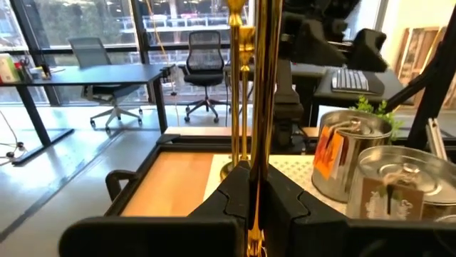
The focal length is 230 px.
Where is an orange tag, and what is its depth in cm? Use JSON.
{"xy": [326, 160], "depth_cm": 25.8}
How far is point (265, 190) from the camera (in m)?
0.083
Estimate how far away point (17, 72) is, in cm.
192.8
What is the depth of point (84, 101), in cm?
354.3
